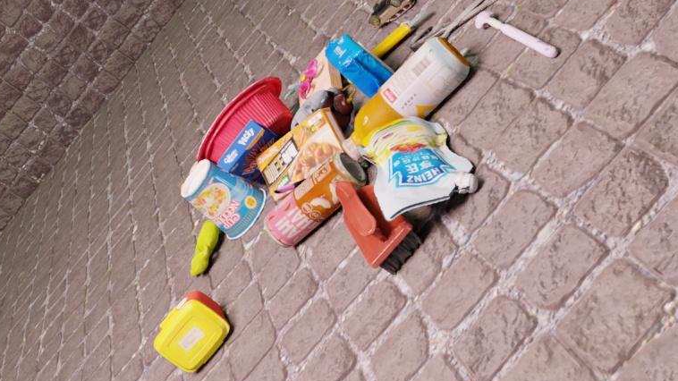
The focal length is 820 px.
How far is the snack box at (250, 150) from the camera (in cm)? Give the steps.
Edge pixels: (262, 125), (234, 175)
Actual size parallel to the image plane ≈ 8.9 cm
Size in pixels = √((262 − 234)² + (175 − 125)²) = 57 px
Distance from the camera = focal length × actual size ÷ size in pixels = 820 × 8.9 ÷ 57 = 128.0 cm
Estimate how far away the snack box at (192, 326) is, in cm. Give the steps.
Edge pixels: (216, 302), (168, 361)
Actual size parallel to the image plane ≈ 10.5 cm
Size in pixels = √((216 − 168)² + (361 − 302)²) = 76 px
Distance from the camera = focal length × actual size ÷ size in pixels = 820 × 10.5 ÷ 76 = 113.3 cm
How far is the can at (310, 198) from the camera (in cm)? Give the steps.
Edge pixels: (270, 235), (354, 160)
Actual size parallel to the image plane ≈ 15.1 cm
Size in pixels = √((354 − 270)² + (235 − 160)²) = 113 px
Distance from the camera = focal length × actual size ÷ size in pixels = 820 × 15.1 ÷ 113 = 109.6 cm
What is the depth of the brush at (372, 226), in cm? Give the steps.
Edge pixels: (335, 184), (409, 257)
Actual size parallel to the image plane ≈ 11.9 cm
Size in pixels = √((409 − 335)² + (257 − 184)²) = 104 px
Distance from the camera = focal length × actual size ÷ size in pixels = 820 × 11.9 ÷ 104 = 93.8 cm
